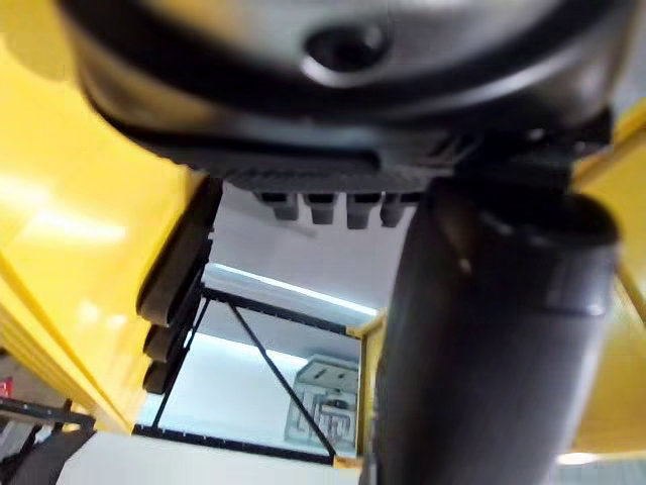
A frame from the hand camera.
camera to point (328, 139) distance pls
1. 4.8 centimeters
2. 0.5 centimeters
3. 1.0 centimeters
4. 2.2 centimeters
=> 1.
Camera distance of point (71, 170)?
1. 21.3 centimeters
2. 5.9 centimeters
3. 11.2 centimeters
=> 1.
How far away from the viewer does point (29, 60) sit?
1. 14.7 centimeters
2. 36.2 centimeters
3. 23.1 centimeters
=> 1.
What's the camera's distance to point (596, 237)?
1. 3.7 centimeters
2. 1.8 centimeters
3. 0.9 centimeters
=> 1.
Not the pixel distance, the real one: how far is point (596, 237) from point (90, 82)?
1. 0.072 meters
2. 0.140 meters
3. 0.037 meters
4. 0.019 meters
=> 1.
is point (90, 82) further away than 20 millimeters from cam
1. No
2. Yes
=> 2.
